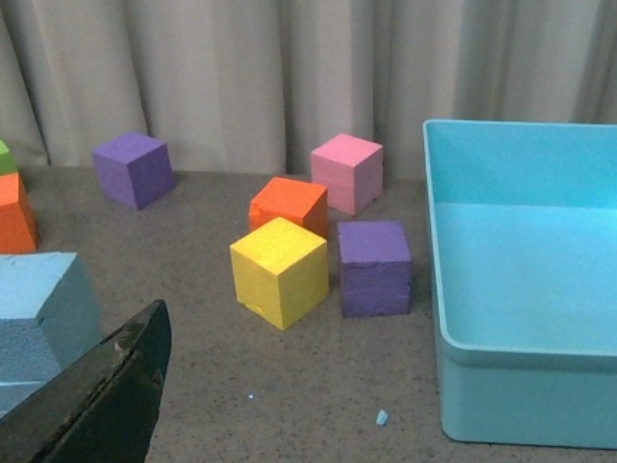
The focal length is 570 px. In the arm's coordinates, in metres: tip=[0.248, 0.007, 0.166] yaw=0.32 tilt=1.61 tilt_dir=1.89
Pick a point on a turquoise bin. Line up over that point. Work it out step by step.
Turquoise bin: pixel (573, 332)
Going straight down, the gripper lands: below the image
Offset right in the image: about 0.172 m
Offset up in the image: about 0.284 m
Image right, in the arm's axes = (cos(yaw), sin(yaw)) = (cos(0.32), sin(0.32)) = (0.949, 0.315)
Image up, in the arm's axes = (-sin(yaw), cos(yaw)) = (-0.315, 0.949)
Move = offset right * image right + offset up * image up = 0.172 * (0.949, 0.315) + 0.284 * (-0.315, 0.949) = (0.074, 0.324) m
Goal = tip + move = (0.248, 0.007) + (0.074, 0.324) = (0.322, 0.331) m
Distance to move = sqrt(0.074^2 + 0.324^2) = 0.332 m
Lined up before moving (within 0.02 m)? 0.332 >= 0.02, so no
